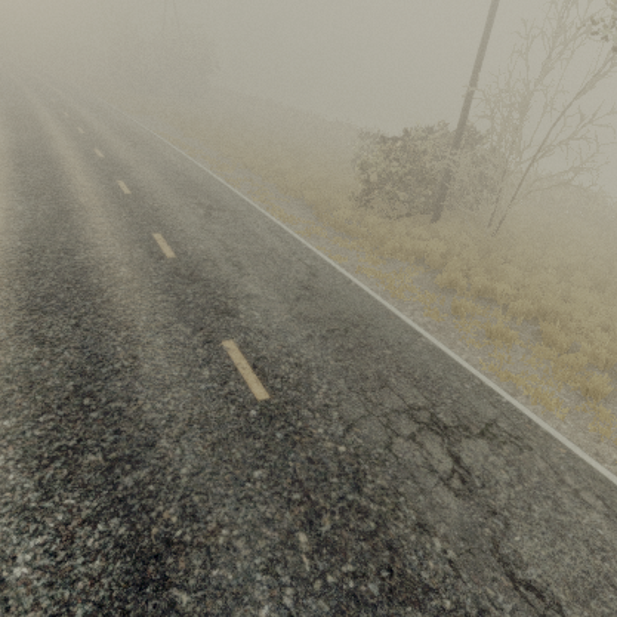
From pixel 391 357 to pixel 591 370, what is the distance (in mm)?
3952

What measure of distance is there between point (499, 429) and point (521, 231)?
12617mm

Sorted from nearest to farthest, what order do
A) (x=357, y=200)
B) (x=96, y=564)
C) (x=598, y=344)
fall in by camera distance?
(x=96, y=564) → (x=598, y=344) → (x=357, y=200)

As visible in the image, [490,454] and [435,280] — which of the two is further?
[435,280]

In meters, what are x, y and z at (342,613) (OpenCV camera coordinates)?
(0.31, 2.44, 4.15)

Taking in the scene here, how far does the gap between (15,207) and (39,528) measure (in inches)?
380

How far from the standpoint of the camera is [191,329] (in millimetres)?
7786

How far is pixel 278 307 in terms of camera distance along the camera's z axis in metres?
8.85

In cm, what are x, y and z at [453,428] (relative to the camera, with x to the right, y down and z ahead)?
(197, 157, 640)

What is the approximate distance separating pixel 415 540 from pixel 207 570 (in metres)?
1.91

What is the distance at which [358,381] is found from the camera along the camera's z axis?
7070mm

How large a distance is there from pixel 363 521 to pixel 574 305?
8.17 meters

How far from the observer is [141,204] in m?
13.2

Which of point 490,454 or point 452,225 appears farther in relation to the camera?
point 452,225

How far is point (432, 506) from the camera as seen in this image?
5.18 meters

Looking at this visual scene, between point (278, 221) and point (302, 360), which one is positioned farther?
point (278, 221)

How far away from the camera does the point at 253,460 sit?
5.50m

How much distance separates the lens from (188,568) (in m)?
4.39

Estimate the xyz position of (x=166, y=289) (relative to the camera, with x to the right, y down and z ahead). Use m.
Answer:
(-2.53, -0.40, 8.91)

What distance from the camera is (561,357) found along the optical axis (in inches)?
324

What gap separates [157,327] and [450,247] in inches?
346

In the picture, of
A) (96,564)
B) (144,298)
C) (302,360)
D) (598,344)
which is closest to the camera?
(96,564)
